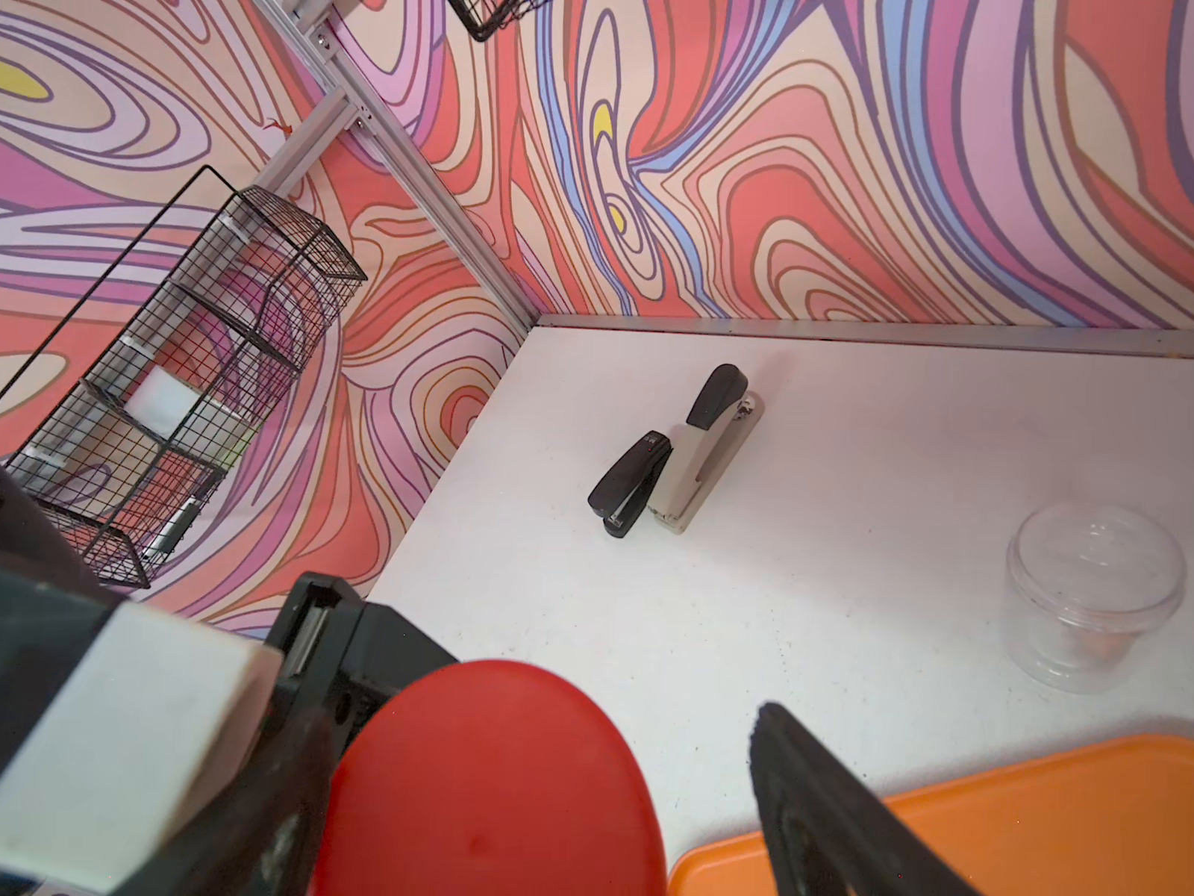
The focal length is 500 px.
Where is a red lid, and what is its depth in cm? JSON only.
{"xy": [490, 774], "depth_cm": 9.3}
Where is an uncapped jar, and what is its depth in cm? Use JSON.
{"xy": [1095, 599], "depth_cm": 21.8}
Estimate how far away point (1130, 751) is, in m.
0.261
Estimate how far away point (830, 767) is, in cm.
7.4
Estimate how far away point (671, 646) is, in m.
0.424
